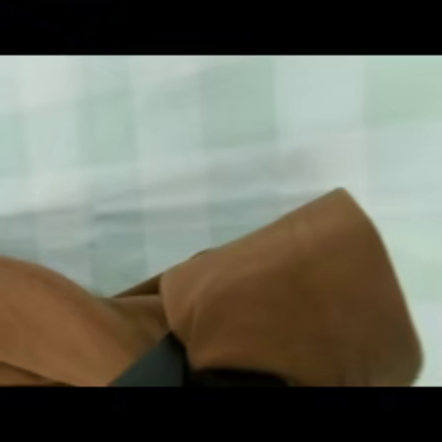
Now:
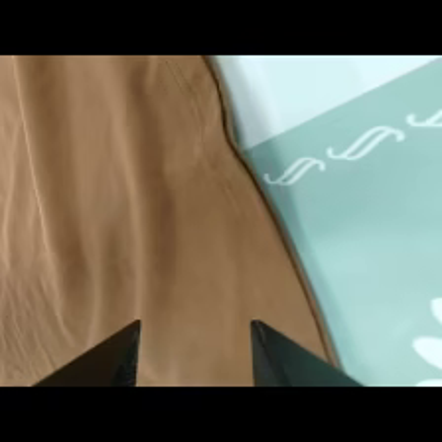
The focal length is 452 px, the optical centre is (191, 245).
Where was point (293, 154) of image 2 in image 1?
out of view
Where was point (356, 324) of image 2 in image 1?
out of view
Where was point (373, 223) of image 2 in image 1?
out of view
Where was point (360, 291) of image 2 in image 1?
out of view
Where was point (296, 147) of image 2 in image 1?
out of view
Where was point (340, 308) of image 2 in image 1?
out of view
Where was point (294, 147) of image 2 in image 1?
out of view
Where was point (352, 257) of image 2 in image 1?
out of view
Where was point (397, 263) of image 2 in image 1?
out of view
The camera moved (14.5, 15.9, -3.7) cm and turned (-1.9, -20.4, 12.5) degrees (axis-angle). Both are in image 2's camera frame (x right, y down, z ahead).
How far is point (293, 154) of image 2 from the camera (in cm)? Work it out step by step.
Same point in image 1: out of view, so can't triangulate
Depth by eye ≈ 22.2 cm
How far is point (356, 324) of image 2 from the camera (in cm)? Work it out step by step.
Same point in image 1: out of view, so can't triangulate
Depth by eye ≈ 22.2 cm
